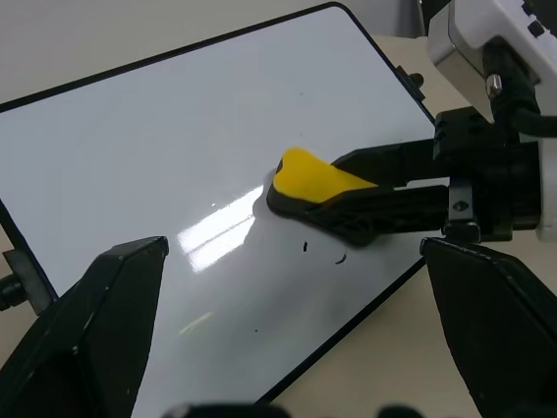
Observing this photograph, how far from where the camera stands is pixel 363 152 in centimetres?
21.3

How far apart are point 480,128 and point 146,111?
0.566ft

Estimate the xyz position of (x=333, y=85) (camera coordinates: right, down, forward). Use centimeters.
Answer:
(3.9, -8.8, 27.5)

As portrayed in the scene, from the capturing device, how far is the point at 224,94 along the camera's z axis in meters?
0.241

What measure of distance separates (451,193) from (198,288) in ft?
0.415

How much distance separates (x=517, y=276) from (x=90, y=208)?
18.2cm

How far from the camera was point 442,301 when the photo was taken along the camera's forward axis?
9.6 cm

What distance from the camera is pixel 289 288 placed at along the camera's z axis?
0.208m

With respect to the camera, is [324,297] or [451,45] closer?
[451,45]

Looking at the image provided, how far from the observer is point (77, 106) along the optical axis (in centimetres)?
20.5

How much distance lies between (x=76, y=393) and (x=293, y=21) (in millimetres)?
286

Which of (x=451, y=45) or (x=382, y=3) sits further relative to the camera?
(x=382, y=3)

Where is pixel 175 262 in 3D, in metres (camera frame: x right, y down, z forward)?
(-0.053, 0.027, 0.193)

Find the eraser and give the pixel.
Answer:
(307, 181)

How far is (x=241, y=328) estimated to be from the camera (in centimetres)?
19.2

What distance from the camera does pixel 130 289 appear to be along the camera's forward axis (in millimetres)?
75

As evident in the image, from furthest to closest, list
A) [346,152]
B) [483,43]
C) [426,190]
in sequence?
[346,152] → [426,190] → [483,43]

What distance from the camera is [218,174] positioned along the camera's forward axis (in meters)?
0.220
